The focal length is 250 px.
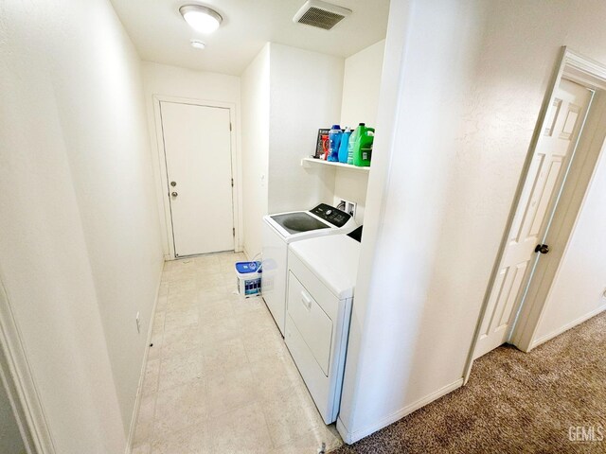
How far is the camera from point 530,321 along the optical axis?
1.95 metres

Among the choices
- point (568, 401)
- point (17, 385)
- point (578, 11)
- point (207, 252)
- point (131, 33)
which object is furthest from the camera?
point (207, 252)

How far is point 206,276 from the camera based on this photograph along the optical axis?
9.77ft

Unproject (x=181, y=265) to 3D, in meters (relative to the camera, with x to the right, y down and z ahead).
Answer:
(-1.55, 0.49, 3.23)

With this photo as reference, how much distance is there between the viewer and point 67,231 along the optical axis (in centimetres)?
84

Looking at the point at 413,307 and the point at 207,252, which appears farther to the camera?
the point at 207,252

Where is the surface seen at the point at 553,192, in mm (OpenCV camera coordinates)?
(1688, -233, 1712)

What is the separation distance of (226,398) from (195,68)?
3154 mm

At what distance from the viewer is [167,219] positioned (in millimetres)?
3191

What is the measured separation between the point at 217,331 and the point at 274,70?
224cm

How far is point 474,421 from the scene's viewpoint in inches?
58.5

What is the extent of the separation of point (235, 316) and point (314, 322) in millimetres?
1144

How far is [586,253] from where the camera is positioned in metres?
1.96

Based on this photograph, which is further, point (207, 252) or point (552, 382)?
point (207, 252)

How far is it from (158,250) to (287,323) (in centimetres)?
186

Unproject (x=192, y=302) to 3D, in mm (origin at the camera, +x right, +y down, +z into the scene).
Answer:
(-1084, 740, 2496)

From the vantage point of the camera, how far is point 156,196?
9.87 feet

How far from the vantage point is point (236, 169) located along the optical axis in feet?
11.0

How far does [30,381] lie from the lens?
0.60 m

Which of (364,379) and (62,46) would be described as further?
(364,379)

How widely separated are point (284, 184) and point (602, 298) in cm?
326

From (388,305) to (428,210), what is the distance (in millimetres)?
460

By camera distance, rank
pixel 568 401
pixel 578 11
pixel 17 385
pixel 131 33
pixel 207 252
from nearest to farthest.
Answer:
pixel 17 385 < pixel 578 11 < pixel 568 401 < pixel 131 33 < pixel 207 252
